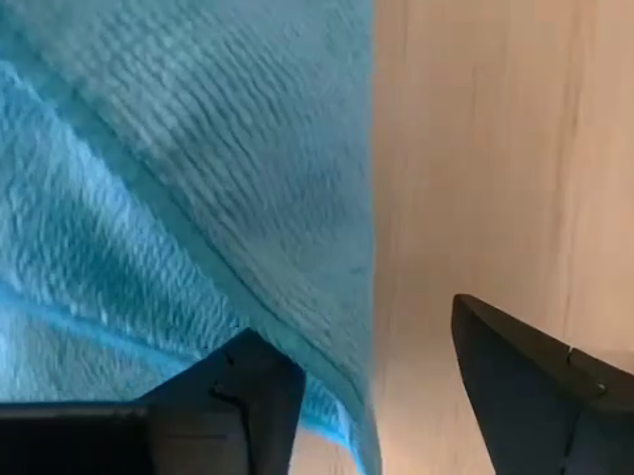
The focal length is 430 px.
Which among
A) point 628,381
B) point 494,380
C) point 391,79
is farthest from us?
point 391,79

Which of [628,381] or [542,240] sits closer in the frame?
[628,381]

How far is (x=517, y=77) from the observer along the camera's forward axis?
0.416 ft

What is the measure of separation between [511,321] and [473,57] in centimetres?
8.3

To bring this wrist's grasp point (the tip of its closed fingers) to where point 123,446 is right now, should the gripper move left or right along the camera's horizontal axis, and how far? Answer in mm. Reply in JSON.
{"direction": "left", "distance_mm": 34}

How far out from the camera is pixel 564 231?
12.8cm

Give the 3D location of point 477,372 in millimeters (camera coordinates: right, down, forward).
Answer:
(34, 29, 88)

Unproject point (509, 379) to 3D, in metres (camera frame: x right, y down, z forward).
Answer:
(0.035, 0.026, 0.075)

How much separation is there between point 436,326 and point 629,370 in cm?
6.6

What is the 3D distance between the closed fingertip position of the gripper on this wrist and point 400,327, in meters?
0.021

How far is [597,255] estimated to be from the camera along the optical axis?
0.420ft

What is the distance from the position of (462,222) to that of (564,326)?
4.7 centimetres

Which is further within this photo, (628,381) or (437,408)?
(437,408)

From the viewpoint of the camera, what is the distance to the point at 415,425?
127mm

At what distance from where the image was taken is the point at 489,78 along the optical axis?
0.127m

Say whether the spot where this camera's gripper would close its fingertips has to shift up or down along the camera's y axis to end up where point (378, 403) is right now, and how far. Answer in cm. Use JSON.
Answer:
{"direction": "down", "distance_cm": 3.0}

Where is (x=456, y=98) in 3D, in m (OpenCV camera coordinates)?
(0.042, -0.042, 0.126)

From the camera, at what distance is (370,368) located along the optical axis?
118 mm

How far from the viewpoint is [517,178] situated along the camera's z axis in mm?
127

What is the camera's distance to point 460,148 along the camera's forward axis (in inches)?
4.99

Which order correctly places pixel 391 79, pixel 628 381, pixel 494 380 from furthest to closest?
1. pixel 391 79
2. pixel 494 380
3. pixel 628 381

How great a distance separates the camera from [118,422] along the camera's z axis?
0.117 ft

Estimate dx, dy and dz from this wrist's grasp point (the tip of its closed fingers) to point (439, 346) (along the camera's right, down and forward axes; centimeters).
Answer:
(1.9, 1.3, 1.9)

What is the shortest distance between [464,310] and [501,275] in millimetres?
40

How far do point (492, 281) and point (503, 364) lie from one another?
0.055 meters

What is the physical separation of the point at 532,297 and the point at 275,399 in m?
0.092
